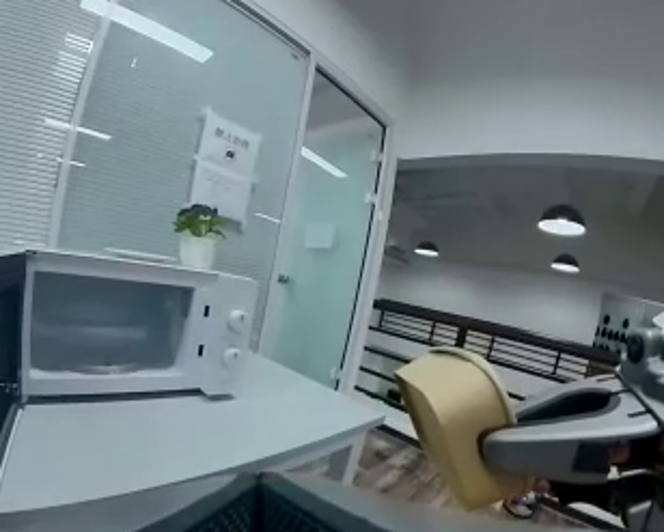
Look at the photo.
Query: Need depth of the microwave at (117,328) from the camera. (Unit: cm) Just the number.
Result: 49.1
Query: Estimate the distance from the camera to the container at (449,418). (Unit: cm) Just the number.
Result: 19.3
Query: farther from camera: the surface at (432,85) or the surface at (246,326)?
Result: surface at (432,85)
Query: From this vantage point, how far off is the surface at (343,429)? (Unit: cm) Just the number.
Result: 59.3
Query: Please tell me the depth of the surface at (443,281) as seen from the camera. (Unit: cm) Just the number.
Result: 475.0
